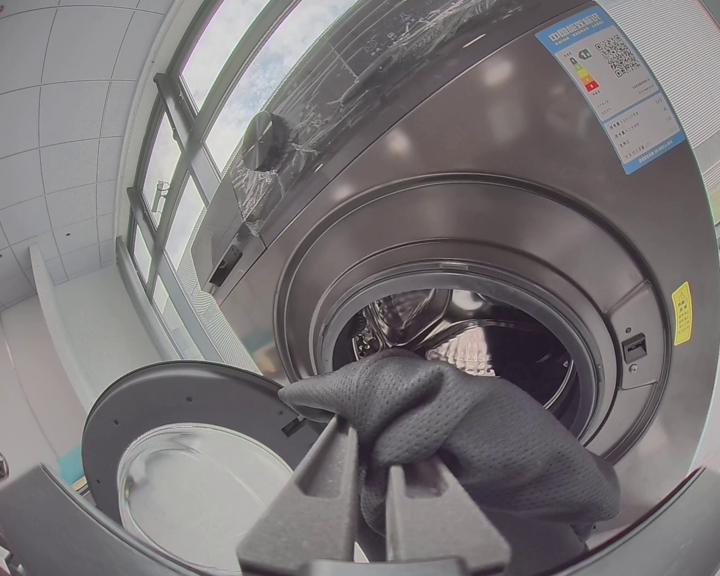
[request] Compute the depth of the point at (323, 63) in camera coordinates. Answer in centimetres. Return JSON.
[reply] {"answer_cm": 15.4}
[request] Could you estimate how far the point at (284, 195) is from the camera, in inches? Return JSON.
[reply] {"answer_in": 8.6}
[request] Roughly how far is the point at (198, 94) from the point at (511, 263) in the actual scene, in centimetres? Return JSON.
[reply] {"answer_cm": 221.0}
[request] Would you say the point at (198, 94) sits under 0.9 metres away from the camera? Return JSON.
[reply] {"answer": false}
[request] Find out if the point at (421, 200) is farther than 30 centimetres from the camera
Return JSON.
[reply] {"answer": false}
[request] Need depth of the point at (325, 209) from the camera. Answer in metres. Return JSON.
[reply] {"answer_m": 0.210}
